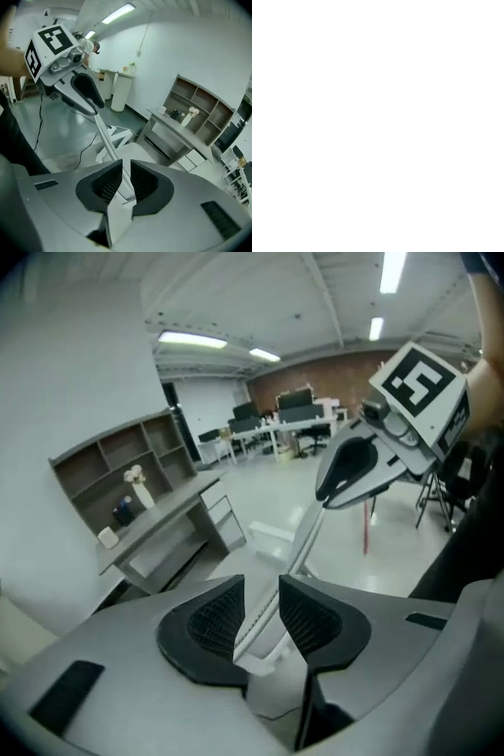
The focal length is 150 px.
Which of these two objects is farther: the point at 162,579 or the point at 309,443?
the point at 309,443

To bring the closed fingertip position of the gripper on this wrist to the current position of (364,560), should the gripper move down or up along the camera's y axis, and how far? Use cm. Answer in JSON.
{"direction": "down", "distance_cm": 35.3}

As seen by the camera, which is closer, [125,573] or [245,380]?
[125,573]

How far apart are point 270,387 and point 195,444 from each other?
3409mm

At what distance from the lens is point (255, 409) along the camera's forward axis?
262.8 centimetres

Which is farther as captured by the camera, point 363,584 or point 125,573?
point 363,584

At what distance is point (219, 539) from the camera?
1196mm

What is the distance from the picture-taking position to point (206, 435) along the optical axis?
3601 millimetres

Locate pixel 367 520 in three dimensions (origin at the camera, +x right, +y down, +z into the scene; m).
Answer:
(1.039, 0.147, 1.126)

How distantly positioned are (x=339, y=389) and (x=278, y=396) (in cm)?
291.5

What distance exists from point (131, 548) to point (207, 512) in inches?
20.72

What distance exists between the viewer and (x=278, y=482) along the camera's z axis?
225.0 centimetres

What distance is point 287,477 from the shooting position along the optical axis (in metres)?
2.327

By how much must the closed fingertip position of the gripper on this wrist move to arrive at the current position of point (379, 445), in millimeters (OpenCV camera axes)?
(120, -115, 10)

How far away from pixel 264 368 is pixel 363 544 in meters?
5.970

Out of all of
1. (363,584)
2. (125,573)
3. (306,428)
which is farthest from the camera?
(306,428)

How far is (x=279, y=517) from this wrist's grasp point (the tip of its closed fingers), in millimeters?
1494

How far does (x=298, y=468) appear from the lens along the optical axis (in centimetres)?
249.4

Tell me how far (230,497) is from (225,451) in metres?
2.906

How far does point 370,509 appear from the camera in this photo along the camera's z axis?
121.4 centimetres

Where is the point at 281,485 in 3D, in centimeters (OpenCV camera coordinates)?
(43.2, -28.7, 217.5)

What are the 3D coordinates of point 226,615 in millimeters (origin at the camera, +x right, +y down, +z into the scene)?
(-16, 71, 81)

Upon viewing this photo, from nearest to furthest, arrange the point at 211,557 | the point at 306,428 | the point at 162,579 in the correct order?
the point at 162,579 → the point at 211,557 → the point at 306,428

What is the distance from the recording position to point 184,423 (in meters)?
3.534

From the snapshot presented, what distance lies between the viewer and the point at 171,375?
271.2cm

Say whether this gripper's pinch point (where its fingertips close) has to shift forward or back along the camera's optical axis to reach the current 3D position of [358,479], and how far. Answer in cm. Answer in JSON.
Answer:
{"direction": "forward", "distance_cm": 2.2}

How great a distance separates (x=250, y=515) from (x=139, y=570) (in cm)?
123.8
